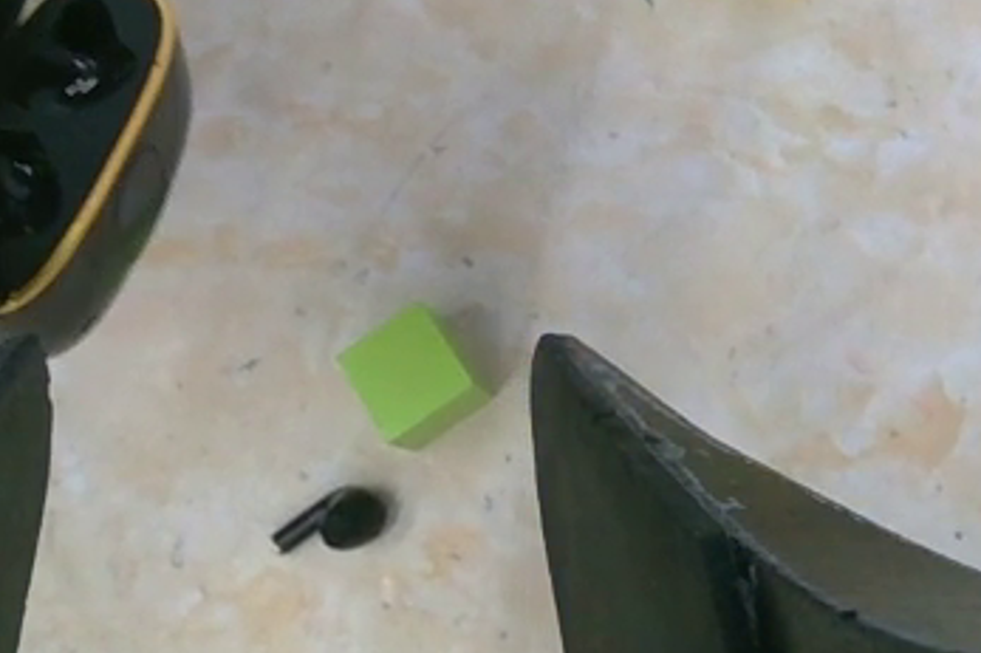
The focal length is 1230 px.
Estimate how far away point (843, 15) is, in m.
0.30
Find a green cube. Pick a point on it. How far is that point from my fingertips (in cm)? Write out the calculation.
Where the fingertips would meet: at (290, 361), depth: about 14.9 cm
Green cube: at (416, 388), depth: about 28.7 cm
Ahead = object depth - fingertip depth = 28.7 - 14.9 = 13.8 cm
Right of the fingertips: about 2.6 cm
Down from the fingertips: about 2.6 cm
Straight-line distance = sqrt(ahead^2 + right^2 + down^2) = sqrt(13.8^2 + 2.6^2 + 2.6^2) = 14.3 cm
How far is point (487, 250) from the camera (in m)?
0.32
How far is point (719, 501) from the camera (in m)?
0.09
